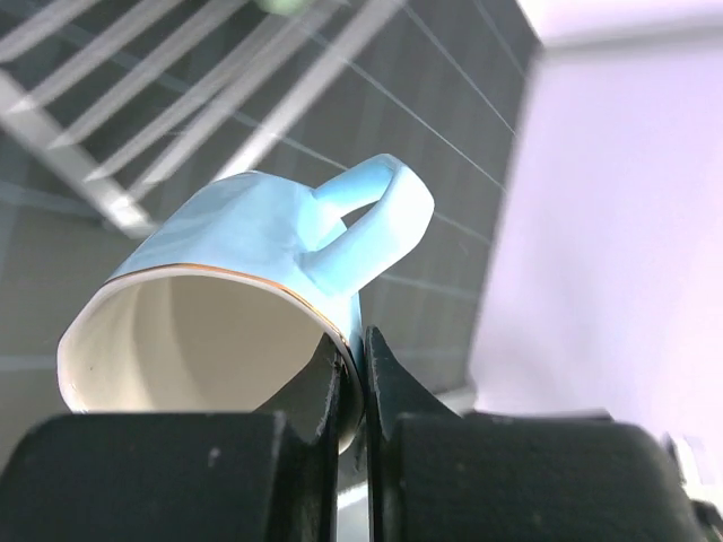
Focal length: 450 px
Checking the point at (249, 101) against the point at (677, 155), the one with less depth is the point at (249, 101).
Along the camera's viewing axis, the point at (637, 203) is 79.5 centimetres out.
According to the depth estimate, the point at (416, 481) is 3.4 centimetres from the camera.
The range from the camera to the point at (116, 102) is 30.7 centimetres.
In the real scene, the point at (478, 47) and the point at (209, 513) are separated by 79.1 centimetres, point to point.
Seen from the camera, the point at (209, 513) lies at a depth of 3.0 centimetres.
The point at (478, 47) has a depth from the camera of 69.8 centimetres.
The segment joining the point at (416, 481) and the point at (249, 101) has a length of 40.7 centimetres.
